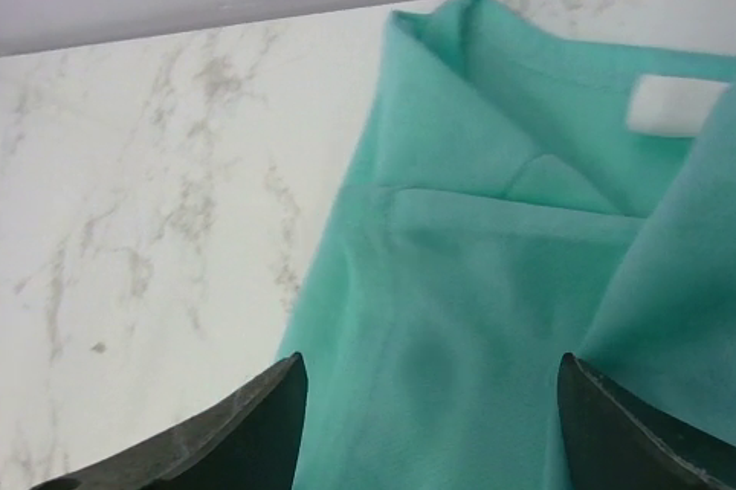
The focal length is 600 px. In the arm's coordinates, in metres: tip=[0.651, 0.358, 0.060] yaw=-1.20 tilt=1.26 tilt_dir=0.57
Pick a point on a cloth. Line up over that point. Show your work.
Cloth: at (434, 380)
Spot straight below the gripper: (455, 380)
Error right in the picture ≈ -0.006 m
Error up in the picture ≈ 0.000 m
Picture right, in the arm's axes = (cos(yaw), sin(yaw)) = (cos(-1.20), sin(-1.20)) = (0.362, -0.932)
Picture up, in the arm's axes = (-sin(yaw), cos(yaw)) = (0.932, 0.362)
Move = error right × picture right + error up × picture up = -0.006 × (0.362, -0.932) + 0.000 × (0.932, 0.362) = (-0.002, 0.006) m
New position = tip + move = (0.651, 0.358) + (-0.002, 0.006) = (0.649, 0.364) m
Length of the move = √((-0.002)² + 0.006²) = 0.006 m
Lined up to begin with (within 0.02 m)? 0.006 < 0.02, so yes
